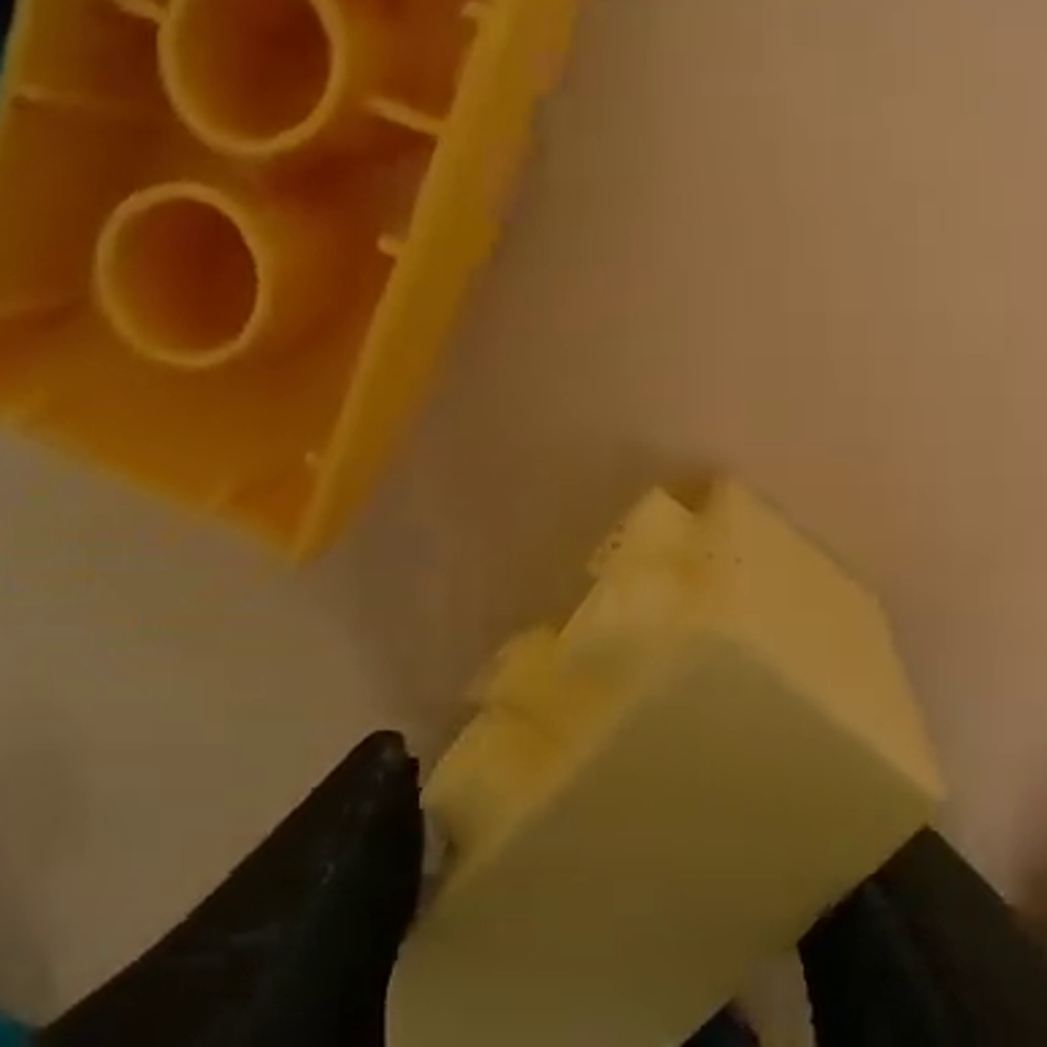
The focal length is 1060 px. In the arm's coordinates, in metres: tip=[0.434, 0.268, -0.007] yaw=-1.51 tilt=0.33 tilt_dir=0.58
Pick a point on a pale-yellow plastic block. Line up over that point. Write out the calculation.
Pale-yellow plastic block: pixel (693, 764)
Going straight down, the gripper lands at: (599, 791)
Gap right in the picture ≈ 0.010 m
Gap up in the picture ≈ 0.015 m
Picture right, in the arm's axes = (cos(yaw), sin(yaw)) = (cos(-1.51), sin(-1.51)) = (0.061, -0.998)
Picture up, in the arm's axes = (-sin(yaw), cos(yaw)) = (0.998, 0.061)
Move = gap right × picture right + gap up × picture up = 0.010 × (0.061, -0.998) + 0.015 × (0.998, 0.061) = (0.016, -0.009) m
Target = tip + move = (0.434, 0.268) + (0.016, -0.009) = (0.450, 0.259) m
Length of the move = √(0.016² + (-0.009)²) = 0.018 m
Lined up to begin with (within 0.02 m)? 0.018 < 0.02, so yes
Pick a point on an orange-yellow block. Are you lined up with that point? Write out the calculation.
Orange-yellow block: pixel (114, 304)
Going straight down, the gripper lands at: (599, 791)
Gap right in the picture ≈ -0.033 m
Gap up in the picture ≈ 0.044 m
Picture right, in the arm's axes = (cos(yaw), sin(yaw)) = (cos(-1.51), sin(-1.51)) = (0.061, -0.998)
Picture up, in the arm's axes = (-sin(yaw), cos(yaw)) = (0.998, 0.061)
Move = gap right × picture right + gap up × picture up = -0.033 × (0.061, -0.998) + 0.044 × (0.998, 0.061) = (0.042, 0.036) m
Target = tip + move = (0.434, 0.268) + (0.042, 0.036) = (0.476, 0.304) m
Length of the move = √(0.042² + 0.036²) = 0.055 m
Lined up (within 0.02 m)? 0.055 ≥ 0.02, so no
